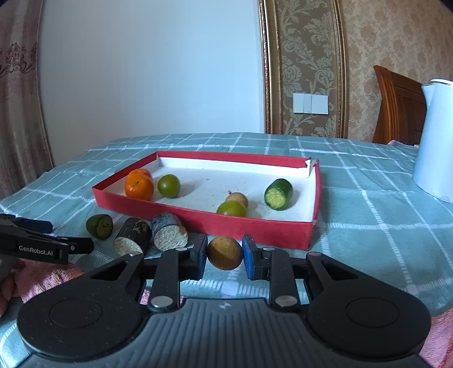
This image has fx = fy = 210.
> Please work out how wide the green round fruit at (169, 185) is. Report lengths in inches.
1.4 inches
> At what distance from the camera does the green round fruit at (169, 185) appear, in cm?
29.3 centimeters
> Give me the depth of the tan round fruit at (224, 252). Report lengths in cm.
12.4 centimeters
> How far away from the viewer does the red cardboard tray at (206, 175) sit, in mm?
373 millimeters
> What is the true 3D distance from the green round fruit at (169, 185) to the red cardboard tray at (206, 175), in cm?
9.5 centimeters
